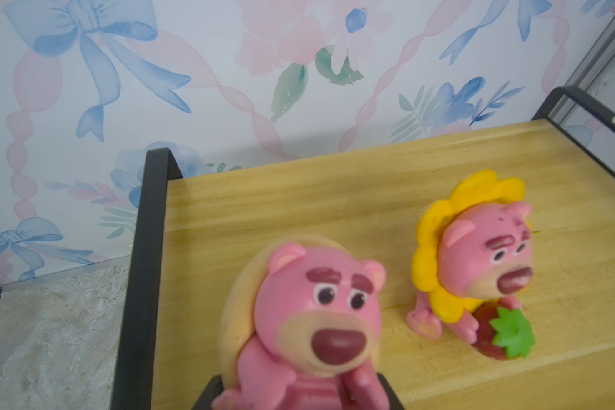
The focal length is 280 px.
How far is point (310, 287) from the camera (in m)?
0.08
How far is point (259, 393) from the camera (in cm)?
7.3
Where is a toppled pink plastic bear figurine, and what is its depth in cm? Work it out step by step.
Position in the image: (471, 262)
Opposite edges: (462, 339), (487, 170)
Span in the image = √((487 − 462)² + (339 − 170)²) = 171 px
True span ≈ 6.2 cm
Depth = focal length × true span ÷ span in the image = 280 × 6.2 ÷ 171 = 10.2 cm
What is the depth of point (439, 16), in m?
0.40
